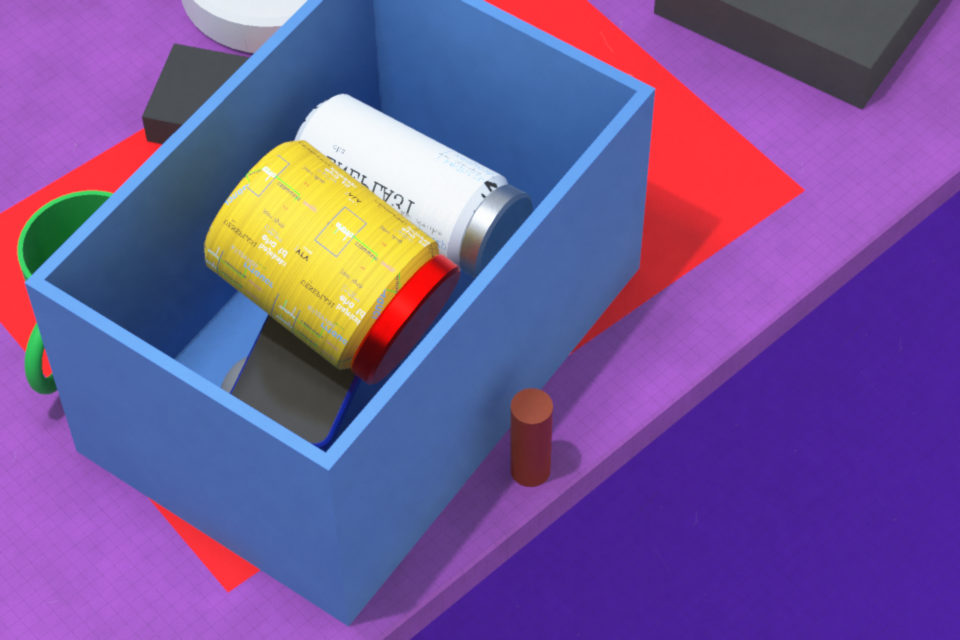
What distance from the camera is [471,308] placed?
113.5 cm

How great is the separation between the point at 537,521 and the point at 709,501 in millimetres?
1053

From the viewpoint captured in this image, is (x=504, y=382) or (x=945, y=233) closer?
(x=504, y=382)

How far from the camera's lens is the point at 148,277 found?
48.71 inches

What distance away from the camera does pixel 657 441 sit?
2336mm

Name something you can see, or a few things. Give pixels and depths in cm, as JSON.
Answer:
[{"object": "jar", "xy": [330, 260], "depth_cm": 115.2}]

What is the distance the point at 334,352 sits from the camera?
116.9 centimetres

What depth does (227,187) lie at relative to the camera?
126.5 centimetres

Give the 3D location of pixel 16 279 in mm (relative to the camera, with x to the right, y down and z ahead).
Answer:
(-287, -25, 1352)

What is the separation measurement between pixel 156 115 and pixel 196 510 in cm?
29.2

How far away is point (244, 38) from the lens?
1.441m

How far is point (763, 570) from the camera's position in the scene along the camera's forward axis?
2247mm

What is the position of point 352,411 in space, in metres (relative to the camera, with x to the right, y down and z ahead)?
(-0.076, 0.054, 1.292)

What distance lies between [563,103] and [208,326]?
258 mm

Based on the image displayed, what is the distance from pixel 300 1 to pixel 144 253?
28.5 cm

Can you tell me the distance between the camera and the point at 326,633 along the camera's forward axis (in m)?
1.213

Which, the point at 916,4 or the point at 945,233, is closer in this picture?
the point at 916,4

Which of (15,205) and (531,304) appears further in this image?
(15,205)
